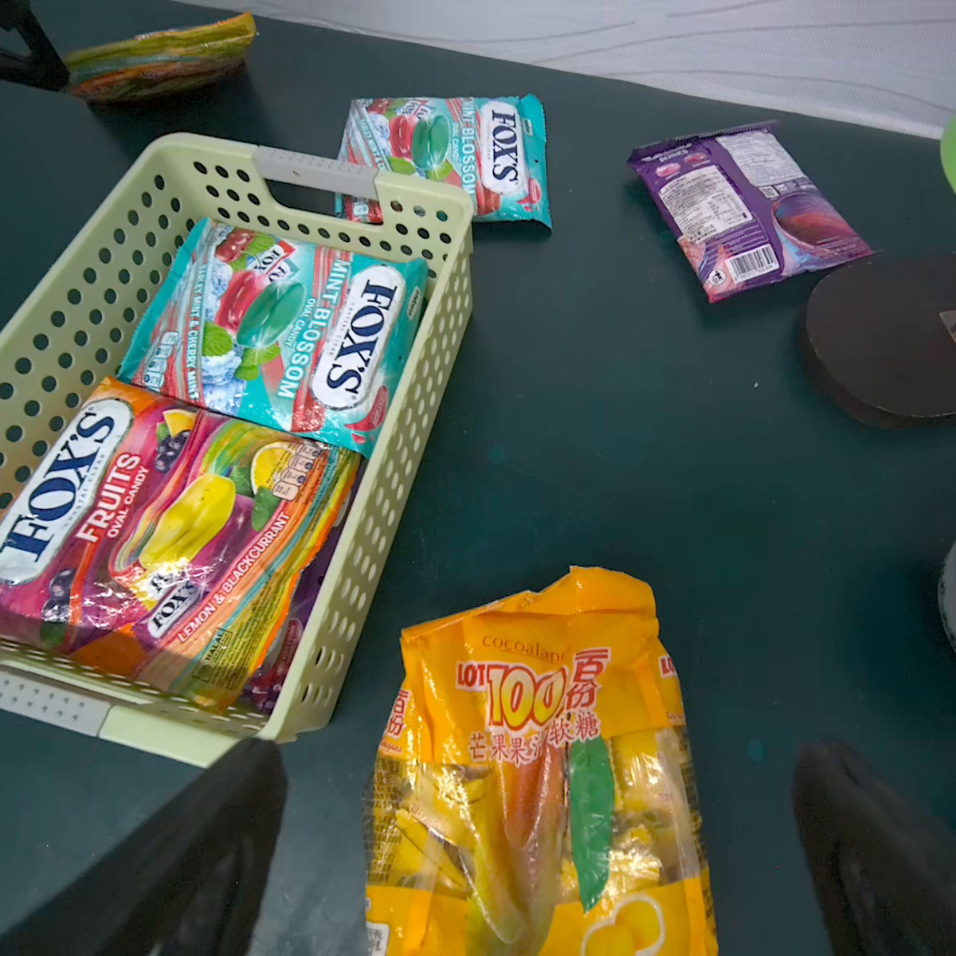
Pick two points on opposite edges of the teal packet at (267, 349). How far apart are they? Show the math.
Physical size ≈ 12.2 cm
Edge pixels: (247, 420), (300, 241)
Apparent size = √((300 − 247)² + (420 − 241)²) = 187 px
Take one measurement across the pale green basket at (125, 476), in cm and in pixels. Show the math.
Physical size ≈ 31.0 cm
Edge pixels: (42, 720), (240, 142)
Apparent size = √((240 − 42)² + (720 − 142)²) = 611 px
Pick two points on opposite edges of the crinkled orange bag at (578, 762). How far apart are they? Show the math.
Physical size ≈ 13.9 cm
Edge pixels: (378, 762), (690, 762)
Apparent size = 690 − 378 = 312 px
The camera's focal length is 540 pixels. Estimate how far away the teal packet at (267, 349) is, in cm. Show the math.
Depth = focal length × physical size / apparent size = 540 × 12.2 / 187 = 35.2 cm
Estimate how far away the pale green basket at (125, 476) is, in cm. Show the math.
Depth = focal length × physical size / apparent size = 540 × 31.0 / 611 = 27.4 cm
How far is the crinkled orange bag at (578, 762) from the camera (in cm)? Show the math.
Depth = focal length × physical size / apparent size = 540 × 13.9 / 312 = 24.1 cm
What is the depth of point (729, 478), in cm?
35.0
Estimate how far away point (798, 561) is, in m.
0.328
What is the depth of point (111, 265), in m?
0.315
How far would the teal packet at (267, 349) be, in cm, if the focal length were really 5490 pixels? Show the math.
Depth = focal length × physical size / apparent size = 5490 × 12.2 / 187 = 358.2 cm
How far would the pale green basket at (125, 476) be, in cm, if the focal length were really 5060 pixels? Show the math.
Depth = focal length × physical size / apparent size = 5060 × 31.0 / 611 = 256.7 cm
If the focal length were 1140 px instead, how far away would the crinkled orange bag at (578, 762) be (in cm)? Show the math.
Depth = focal length × physical size / apparent size = 1140 × 13.9 / 312 = 50.8 cm
